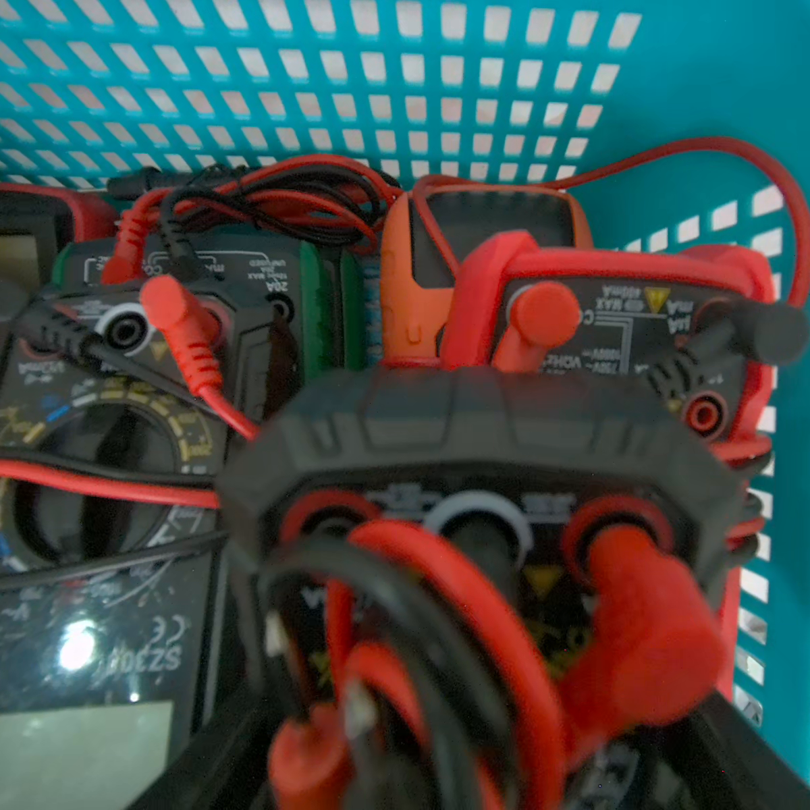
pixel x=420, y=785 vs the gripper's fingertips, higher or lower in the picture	Lower.
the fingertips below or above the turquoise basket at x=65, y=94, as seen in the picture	Below.
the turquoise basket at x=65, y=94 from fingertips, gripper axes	Left: 11.8 cm, up: 10.3 cm and forward: 9.0 cm.
